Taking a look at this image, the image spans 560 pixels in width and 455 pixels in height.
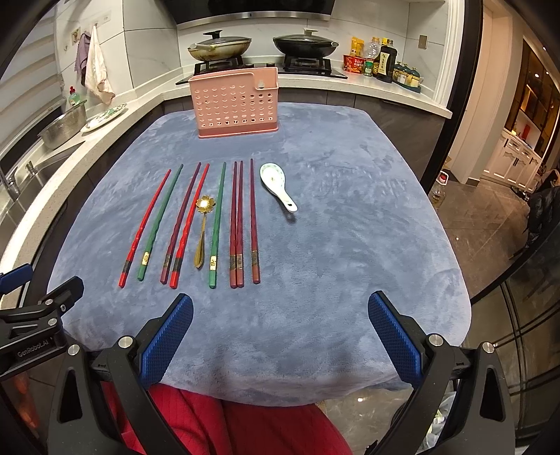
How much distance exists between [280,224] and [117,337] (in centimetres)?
26.0

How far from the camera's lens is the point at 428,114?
0.73 metres

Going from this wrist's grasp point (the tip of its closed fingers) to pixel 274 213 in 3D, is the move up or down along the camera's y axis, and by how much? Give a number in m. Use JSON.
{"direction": "up", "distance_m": 0.066}

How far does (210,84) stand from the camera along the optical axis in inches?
13.51

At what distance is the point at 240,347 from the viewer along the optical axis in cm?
18.9

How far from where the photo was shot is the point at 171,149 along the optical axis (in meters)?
0.42

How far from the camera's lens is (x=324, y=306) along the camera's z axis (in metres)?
0.22

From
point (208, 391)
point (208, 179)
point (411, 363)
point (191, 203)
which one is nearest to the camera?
point (411, 363)

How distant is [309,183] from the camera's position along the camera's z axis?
1.110ft

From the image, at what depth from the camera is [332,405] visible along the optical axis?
641 millimetres

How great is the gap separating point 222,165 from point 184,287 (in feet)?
0.77

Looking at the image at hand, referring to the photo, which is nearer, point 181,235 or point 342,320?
point 342,320

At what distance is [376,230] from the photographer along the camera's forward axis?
11.08 inches

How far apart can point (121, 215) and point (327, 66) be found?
103.7 cm

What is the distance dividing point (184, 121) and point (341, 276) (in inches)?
23.12

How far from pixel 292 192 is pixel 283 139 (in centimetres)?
17.5

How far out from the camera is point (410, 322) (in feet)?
0.25

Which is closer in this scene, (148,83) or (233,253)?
(233,253)

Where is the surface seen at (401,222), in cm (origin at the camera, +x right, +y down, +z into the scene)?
(18.0, -2.0, 29.1)

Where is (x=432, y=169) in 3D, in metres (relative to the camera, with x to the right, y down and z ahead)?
(0.865, -0.377, 0.986)

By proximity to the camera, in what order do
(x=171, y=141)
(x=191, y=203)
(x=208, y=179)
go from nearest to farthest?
1. (x=191, y=203)
2. (x=208, y=179)
3. (x=171, y=141)

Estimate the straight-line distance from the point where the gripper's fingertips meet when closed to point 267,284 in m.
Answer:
0.11

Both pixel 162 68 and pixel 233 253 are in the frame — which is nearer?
pixel 233 253

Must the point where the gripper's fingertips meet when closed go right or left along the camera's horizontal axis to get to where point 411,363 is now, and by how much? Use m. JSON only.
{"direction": "right", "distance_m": 0.048}

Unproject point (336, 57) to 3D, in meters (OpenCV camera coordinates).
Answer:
(0.342, -1.099, 0.971)

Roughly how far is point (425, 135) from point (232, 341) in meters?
1.16

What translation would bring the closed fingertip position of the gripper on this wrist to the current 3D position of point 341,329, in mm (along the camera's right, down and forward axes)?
(60, 59, 71)
